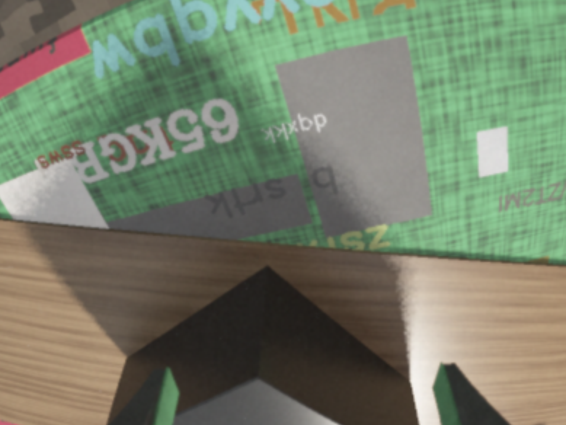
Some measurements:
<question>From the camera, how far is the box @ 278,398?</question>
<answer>0.151 meters.</answer>
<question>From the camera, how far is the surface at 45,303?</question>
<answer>0.218 meters.</answer>
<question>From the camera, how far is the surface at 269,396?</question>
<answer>0.151 meters.</answer>
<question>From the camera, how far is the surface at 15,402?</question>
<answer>0.295 meters.</answer>
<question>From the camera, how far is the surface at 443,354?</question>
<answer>0.232 meters.</answer>
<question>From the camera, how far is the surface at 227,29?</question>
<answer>0.139 meters.</answer>
